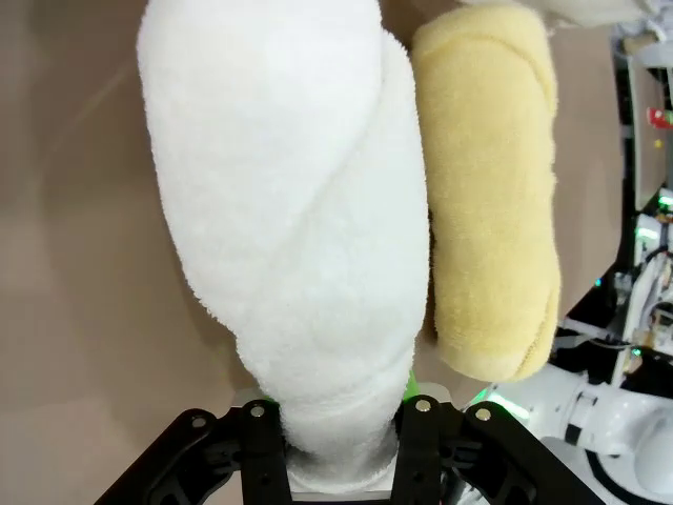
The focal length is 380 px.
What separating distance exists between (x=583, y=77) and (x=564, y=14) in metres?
0.21

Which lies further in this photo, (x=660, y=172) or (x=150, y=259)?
(x=660, y=172)

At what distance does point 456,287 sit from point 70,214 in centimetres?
18.9

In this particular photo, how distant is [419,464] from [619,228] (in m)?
0.66

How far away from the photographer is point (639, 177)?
1.09 metres

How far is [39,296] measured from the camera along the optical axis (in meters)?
0.12

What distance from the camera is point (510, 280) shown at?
0.18 meters

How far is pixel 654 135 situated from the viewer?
1.25 m

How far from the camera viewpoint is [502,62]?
0.481 ft

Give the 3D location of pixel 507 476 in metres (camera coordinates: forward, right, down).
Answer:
(0.087, 0.048, 0.061)

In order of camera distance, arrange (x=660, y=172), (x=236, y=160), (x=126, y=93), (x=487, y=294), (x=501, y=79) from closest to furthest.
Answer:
(x=236, y=160)
(x=126, y=93)
(x=501, y=79)
(x=487, y=294)
(x=660, y=172)

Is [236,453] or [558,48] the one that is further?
[558,48]

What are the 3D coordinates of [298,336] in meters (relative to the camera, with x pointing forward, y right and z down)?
(0.091, -0.009, 0.019)

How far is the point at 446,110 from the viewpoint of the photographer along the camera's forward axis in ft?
0.55

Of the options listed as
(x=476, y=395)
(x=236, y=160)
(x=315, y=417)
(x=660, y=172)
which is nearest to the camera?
(x=236, y=160)

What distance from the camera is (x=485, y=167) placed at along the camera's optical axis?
0.17 metres

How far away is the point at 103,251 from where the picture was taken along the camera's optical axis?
0.422ft

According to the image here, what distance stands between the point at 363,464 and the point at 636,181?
150.8cm

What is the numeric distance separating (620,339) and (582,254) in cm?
137.7

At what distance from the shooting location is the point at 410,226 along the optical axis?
0.09 meters

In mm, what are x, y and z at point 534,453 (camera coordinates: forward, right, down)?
(86, 55, 54)

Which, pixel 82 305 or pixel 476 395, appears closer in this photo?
pixel 82 305

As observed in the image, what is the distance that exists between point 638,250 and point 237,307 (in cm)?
165.7
